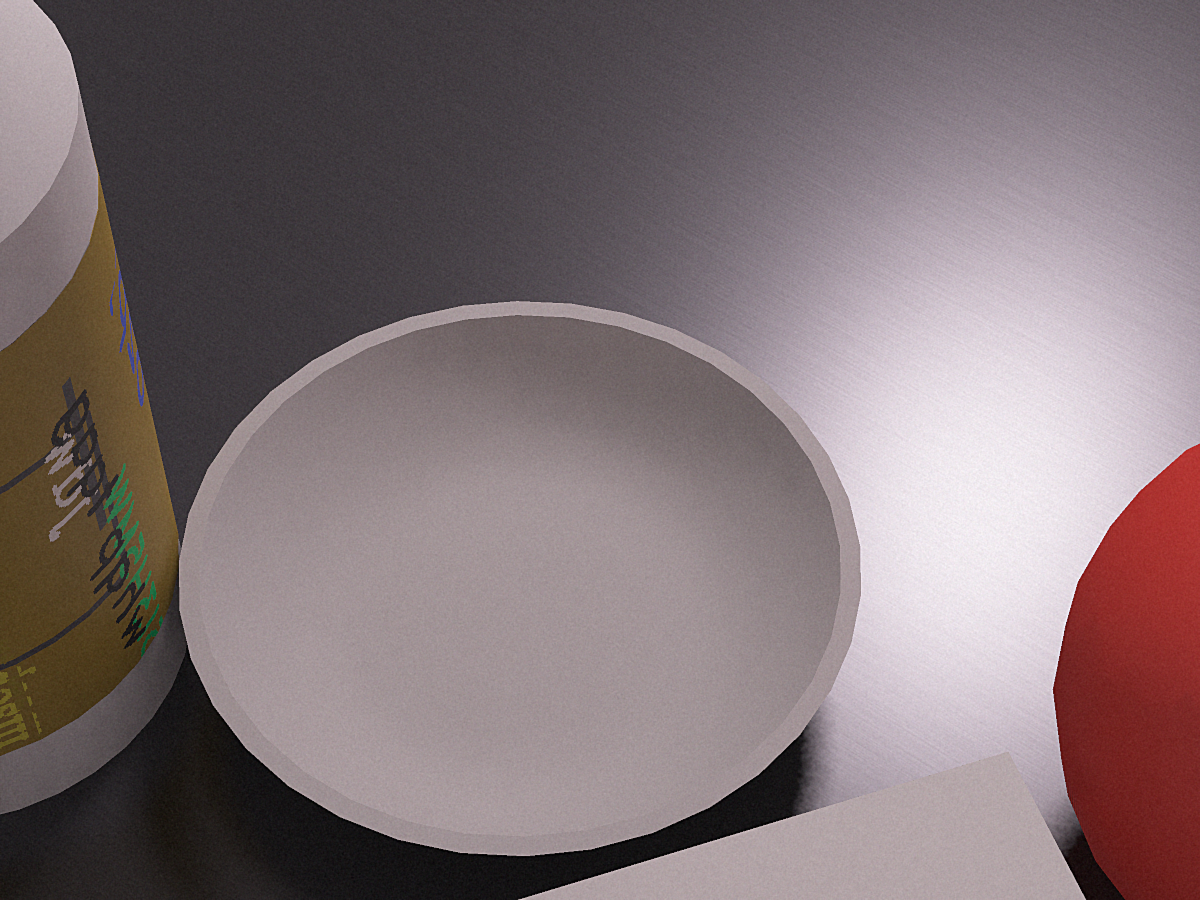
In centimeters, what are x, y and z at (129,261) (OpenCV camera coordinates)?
(-8.2, -3.3, 41.2)

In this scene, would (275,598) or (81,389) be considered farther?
(275,598)

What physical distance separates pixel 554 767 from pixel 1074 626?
8.0cm

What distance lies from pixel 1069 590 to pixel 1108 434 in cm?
3.3

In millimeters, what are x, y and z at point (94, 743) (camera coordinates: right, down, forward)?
(-74, 43, 343)

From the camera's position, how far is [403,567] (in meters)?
0.37

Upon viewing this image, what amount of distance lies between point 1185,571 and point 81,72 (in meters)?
0.24

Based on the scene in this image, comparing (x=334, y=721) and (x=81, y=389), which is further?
(x=334, y=721)

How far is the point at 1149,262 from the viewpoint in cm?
41.4

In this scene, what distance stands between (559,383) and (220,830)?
9.0 centimetres

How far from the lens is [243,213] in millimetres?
420

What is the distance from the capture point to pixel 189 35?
0.45 m

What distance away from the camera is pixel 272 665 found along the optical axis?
0.35 metres

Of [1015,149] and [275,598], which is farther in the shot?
[1015,149]

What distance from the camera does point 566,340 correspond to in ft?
1.24

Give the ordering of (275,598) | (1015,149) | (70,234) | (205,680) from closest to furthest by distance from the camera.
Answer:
1. (70,234)
2. (205,680)
3. (275,598)
4. (1015,149)

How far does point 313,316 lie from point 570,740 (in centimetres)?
9.8

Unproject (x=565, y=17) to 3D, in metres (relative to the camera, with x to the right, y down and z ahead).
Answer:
(-0.007, -0.083, 0.453)

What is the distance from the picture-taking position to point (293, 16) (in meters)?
0.45

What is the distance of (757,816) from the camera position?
34.4 centimetres

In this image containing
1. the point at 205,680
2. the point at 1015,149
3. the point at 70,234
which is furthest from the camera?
the point at 1015,149

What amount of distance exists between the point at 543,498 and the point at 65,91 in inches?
4.70

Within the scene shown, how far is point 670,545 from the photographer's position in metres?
0.37
